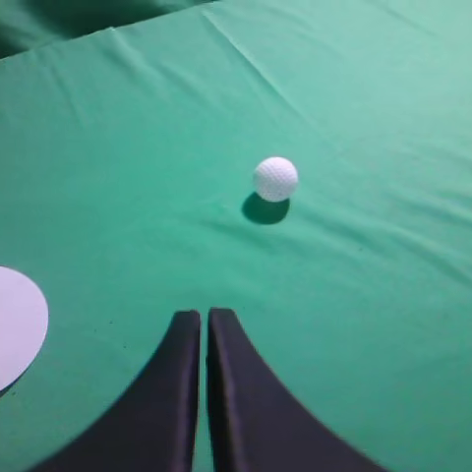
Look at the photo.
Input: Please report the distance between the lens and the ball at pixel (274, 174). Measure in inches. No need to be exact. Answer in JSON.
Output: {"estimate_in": 17}
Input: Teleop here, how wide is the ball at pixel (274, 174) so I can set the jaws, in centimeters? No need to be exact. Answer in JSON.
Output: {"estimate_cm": 4}
